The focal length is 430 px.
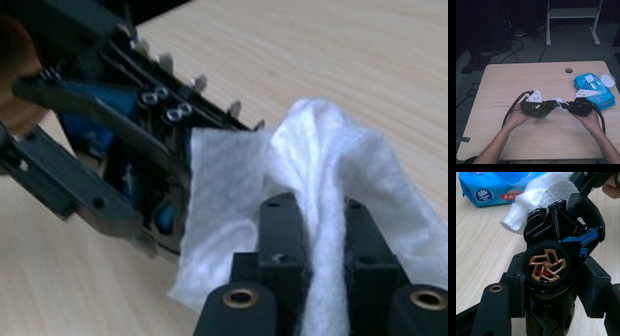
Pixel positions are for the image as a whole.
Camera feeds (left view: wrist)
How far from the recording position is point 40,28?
0.160m

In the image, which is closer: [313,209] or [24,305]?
[313,209]

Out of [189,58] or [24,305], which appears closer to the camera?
[24,305]

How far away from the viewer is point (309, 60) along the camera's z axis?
1.230 feet

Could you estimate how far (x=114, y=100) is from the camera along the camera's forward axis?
0.467ft

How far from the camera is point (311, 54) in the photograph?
1.251 feet

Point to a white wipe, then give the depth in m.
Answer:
(323, 197), 0.092 m

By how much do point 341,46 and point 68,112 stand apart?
0.957 ft

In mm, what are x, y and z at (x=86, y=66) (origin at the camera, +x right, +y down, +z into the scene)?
(-45, -34, 153)

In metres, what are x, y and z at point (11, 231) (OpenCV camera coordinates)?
(-0.143, 0.044, 0.304)

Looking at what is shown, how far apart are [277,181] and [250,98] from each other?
10.08 inches

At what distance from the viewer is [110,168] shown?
6.08 inches

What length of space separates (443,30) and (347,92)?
0.376ft

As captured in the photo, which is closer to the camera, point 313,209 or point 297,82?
point 313,209

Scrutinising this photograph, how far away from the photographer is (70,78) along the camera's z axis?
0.496 ft

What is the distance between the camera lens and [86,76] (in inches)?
5.99

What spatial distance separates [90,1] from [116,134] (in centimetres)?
5.2

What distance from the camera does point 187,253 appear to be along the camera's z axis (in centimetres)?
10.8
